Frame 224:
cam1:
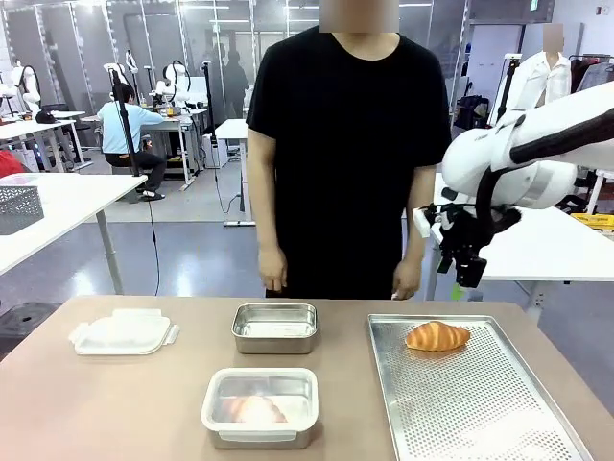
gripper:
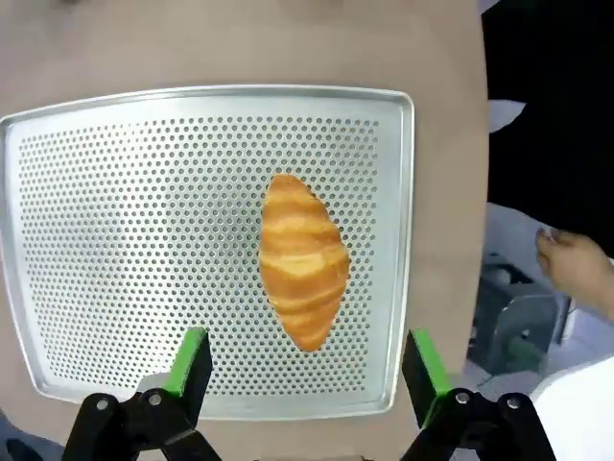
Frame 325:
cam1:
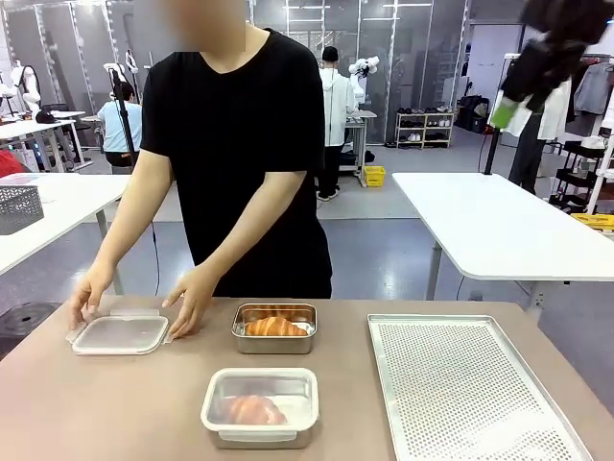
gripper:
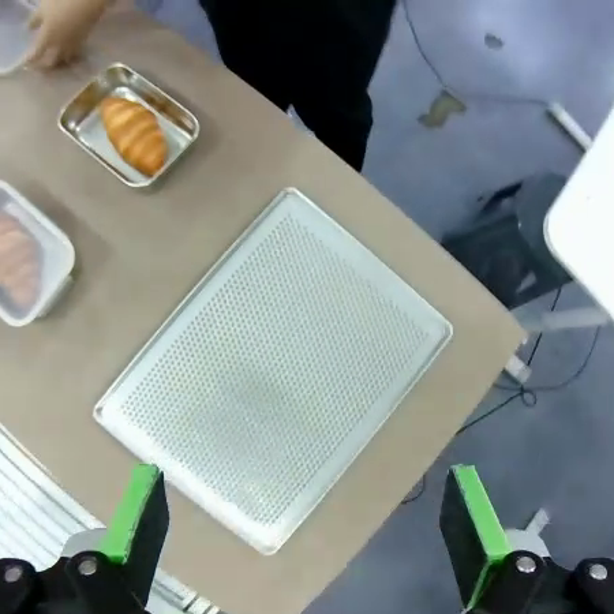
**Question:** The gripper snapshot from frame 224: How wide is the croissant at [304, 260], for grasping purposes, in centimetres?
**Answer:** 6.7 cm

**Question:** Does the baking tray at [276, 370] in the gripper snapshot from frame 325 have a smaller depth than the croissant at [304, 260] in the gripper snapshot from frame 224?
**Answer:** no

